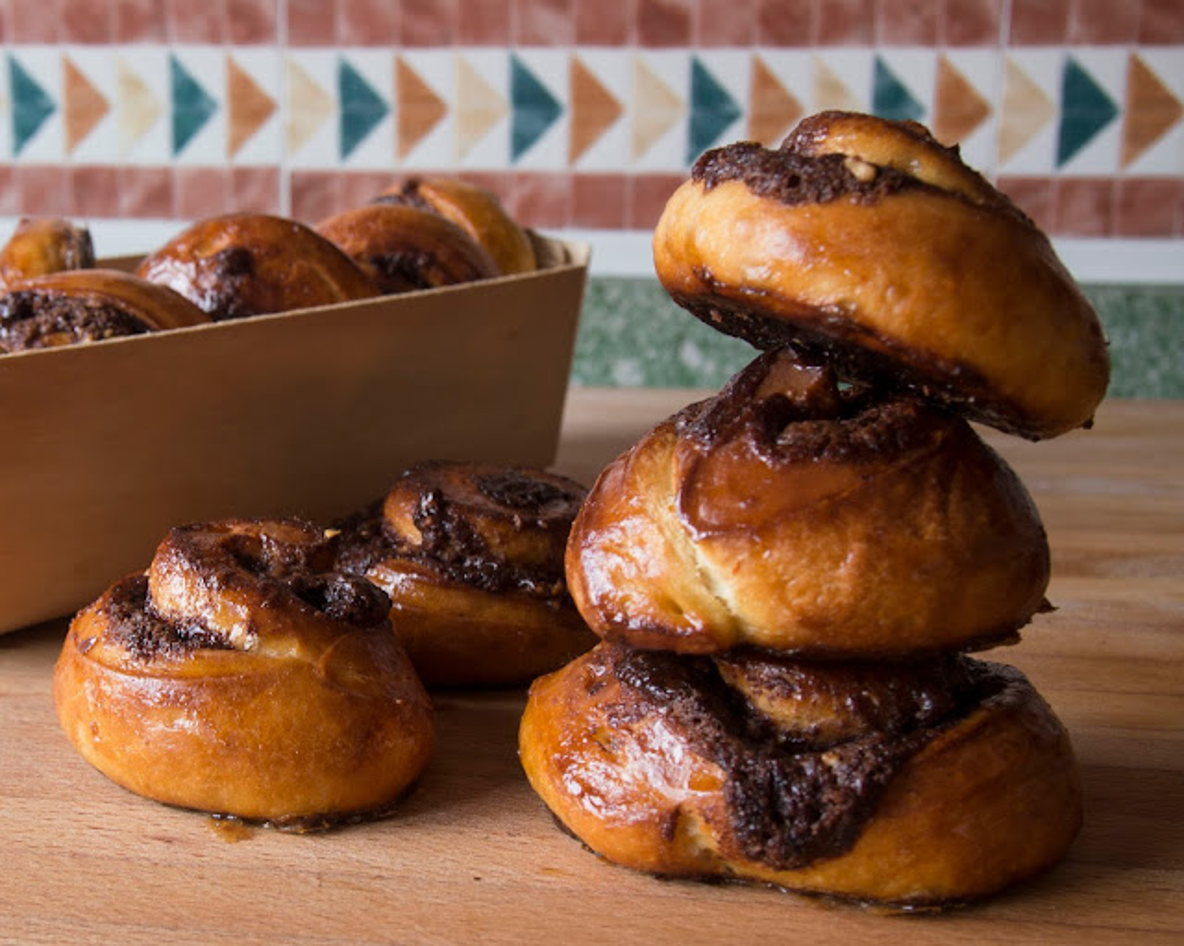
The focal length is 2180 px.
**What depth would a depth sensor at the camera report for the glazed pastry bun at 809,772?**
I'd estimate 37.7 cm.

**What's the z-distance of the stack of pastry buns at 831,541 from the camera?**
Close to 37.1 cm.

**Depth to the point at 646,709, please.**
I'd say 39.5 cm.

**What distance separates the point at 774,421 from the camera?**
About 38.5 cm from the camera.

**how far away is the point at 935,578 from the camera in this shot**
Maybe 37.2 cm.

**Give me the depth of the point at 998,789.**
The camera is 38.2 cm from the point at 998,789.

